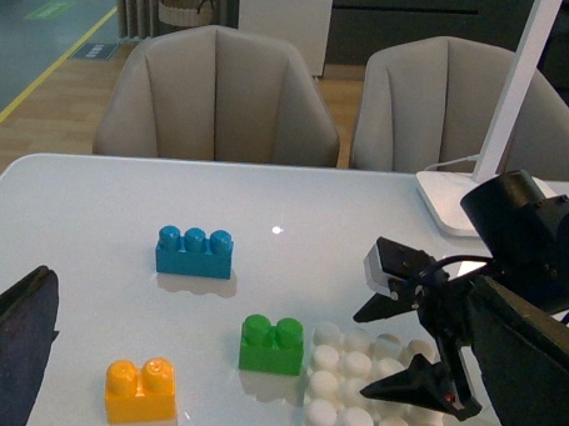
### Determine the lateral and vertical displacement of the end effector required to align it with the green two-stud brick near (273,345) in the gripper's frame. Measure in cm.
Shift 4.9 cm right and 31.2 cm down.

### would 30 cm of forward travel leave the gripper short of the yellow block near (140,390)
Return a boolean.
False

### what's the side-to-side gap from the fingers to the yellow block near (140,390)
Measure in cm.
Looks like 7.3 cm left.

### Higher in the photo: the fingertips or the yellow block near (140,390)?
In the photo, the fingertips appear higher than the yellow block near (140,390).

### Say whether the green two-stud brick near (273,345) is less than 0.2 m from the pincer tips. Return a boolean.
False

